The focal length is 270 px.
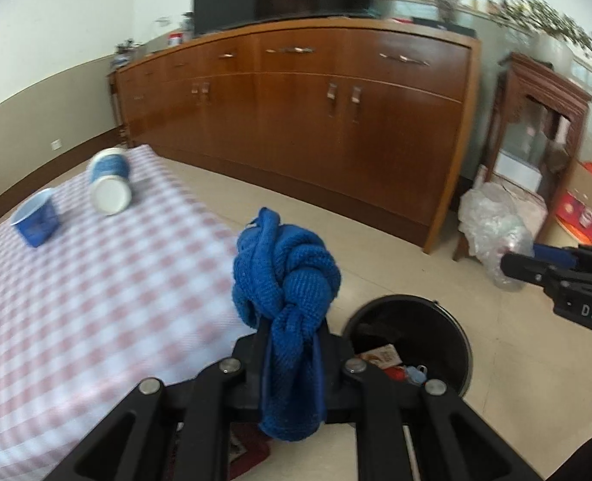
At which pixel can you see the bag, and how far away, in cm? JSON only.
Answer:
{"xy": [493, 231], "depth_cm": 16.0}

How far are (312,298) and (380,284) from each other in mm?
747

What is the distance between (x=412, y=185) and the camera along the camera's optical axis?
2.656 feet

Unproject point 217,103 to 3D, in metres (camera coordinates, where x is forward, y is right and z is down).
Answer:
(1.097, -0.373, -0.655)

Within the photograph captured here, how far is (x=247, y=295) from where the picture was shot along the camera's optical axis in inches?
4.08

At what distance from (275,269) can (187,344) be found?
3.87 inches

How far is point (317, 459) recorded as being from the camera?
404mm

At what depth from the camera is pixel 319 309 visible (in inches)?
3.82

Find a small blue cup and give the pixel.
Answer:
[35,224]

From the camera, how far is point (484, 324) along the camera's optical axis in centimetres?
64.4

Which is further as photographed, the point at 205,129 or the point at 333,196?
the point at 205,129

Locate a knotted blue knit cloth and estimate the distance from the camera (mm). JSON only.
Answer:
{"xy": [287, 269], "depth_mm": 105}

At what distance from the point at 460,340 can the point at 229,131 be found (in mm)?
1206

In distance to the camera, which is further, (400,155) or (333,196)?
(333,196)

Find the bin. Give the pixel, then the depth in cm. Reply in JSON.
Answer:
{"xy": [450, 330], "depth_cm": 40.5}

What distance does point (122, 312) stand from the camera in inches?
6.59

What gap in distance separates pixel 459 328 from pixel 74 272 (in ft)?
1.865

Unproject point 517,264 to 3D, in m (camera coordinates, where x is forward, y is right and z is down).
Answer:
(0.140, 0.161, 0.016)

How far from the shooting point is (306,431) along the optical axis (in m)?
0.082

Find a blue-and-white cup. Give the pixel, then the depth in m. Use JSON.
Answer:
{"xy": [109, 183], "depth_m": 0.253}

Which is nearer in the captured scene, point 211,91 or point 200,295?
point 200,295

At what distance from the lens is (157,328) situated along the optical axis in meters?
0.160
